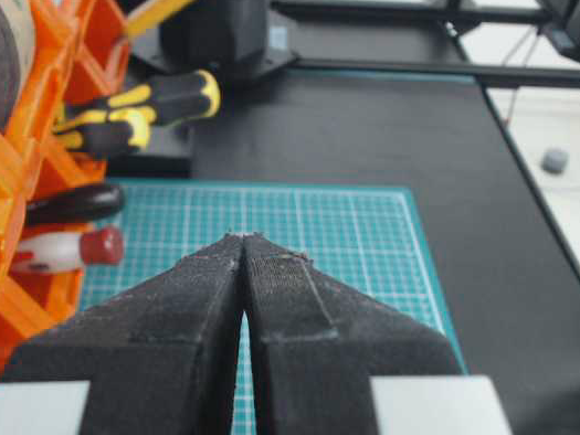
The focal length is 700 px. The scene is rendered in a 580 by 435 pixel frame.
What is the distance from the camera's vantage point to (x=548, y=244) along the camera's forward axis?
625 mm

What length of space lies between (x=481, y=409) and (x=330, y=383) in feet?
0.05

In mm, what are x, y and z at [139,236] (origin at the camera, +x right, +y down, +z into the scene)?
(-124, 16, 576)

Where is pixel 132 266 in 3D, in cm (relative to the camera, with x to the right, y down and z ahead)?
(-12.4, 3.9, 54.8)

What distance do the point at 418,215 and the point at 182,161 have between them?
21.7 cm

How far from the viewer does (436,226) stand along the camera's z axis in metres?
0.63

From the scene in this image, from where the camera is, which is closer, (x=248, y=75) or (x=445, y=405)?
(x=445, y=405)

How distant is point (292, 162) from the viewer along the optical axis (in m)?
0.68

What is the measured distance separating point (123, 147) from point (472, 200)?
37.9cm

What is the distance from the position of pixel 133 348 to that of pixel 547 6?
1.00 meters

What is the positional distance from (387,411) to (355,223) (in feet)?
1.81

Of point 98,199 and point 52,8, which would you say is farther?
point 98,199

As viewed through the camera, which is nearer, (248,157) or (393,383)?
(393,383)

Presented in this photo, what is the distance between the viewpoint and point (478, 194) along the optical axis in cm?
66.9

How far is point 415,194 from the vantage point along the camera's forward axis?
2.162ft

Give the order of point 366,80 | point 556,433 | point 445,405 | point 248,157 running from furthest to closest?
point 366,80 → point 248,157 → point 556,433 → point 445,405

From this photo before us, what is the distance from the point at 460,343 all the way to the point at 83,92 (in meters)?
0.32

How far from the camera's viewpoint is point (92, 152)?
1.276 ft

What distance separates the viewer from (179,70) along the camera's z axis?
746 millimetres

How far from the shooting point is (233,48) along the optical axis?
75.0 centimetres

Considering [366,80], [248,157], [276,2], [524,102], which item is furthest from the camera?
[524,102]

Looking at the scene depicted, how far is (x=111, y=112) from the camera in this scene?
1.304 ft

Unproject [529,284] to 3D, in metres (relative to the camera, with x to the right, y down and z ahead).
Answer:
(0.196, 0.055, 0.584)
